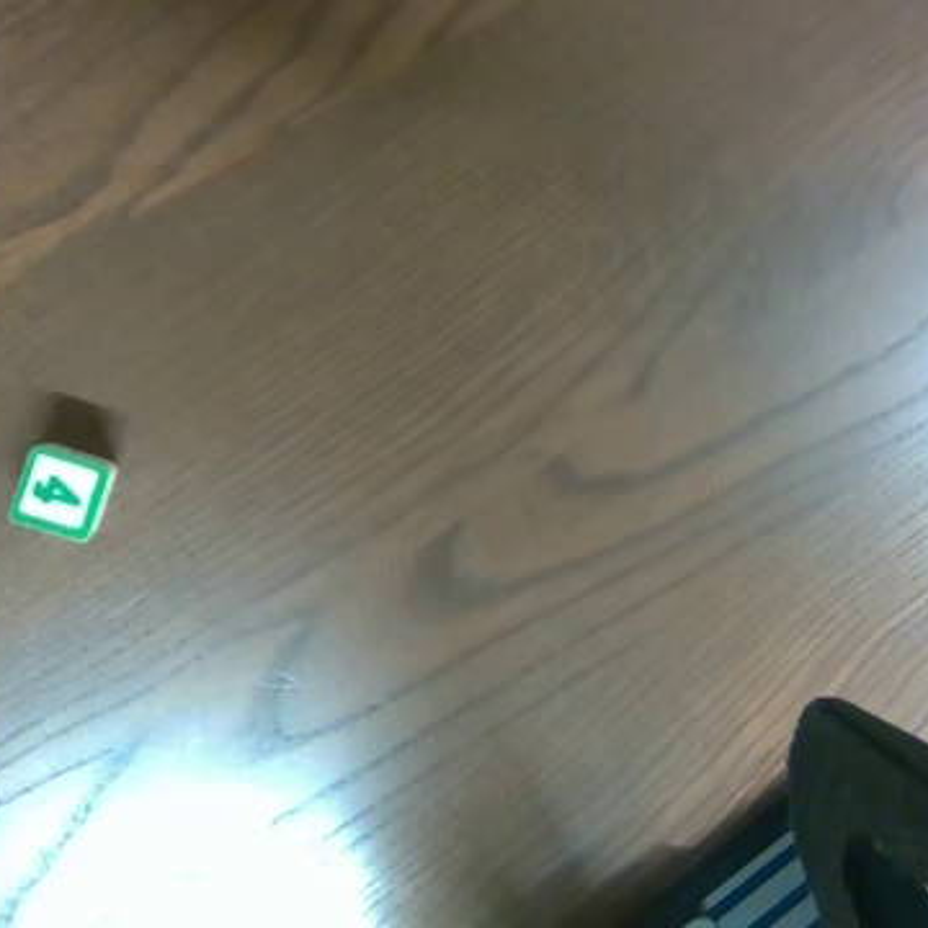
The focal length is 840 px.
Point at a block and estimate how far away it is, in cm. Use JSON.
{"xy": [63, 488], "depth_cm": 30.7}
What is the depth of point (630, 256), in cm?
38.0
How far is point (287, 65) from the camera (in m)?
0.346
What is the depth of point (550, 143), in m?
0.370
